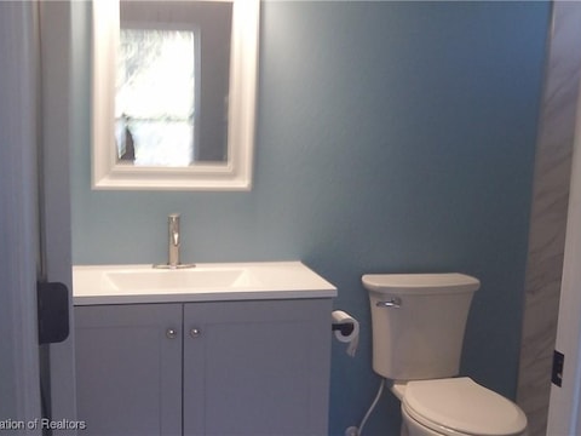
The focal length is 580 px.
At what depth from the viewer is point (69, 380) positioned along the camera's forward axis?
897mm

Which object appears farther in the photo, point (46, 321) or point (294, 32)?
point (294, 32)

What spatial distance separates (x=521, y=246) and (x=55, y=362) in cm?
192

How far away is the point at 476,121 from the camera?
221 centimetres

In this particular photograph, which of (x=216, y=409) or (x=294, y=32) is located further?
(x=294, y=32)

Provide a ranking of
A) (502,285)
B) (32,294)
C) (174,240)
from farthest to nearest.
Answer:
(502,285) → (174,240) → (32,294)

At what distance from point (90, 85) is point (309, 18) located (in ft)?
2.55

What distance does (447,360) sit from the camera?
2.15m

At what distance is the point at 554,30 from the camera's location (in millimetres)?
2177

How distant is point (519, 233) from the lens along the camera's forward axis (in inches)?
90.8

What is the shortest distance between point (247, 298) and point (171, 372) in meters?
0.30

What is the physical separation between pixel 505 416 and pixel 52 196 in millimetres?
1575

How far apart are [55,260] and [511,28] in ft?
6.34

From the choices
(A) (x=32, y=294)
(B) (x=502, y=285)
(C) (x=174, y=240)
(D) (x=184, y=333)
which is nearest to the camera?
(A) (x=32, y=294)

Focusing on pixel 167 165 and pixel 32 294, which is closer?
pixel 32 294

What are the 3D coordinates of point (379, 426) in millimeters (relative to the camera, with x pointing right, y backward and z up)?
(354, -2315, -831)

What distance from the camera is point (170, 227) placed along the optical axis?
1972 millimetres

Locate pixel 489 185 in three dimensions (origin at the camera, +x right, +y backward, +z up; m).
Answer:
(0.77, -2.26, 0.12)

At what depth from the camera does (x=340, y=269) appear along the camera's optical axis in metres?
2.17

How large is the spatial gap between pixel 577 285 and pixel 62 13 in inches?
34.3

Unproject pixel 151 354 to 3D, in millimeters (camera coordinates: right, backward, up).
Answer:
(-390, -1638, -383)

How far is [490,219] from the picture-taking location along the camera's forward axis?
2274 millimetres

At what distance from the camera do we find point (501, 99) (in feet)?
7.27
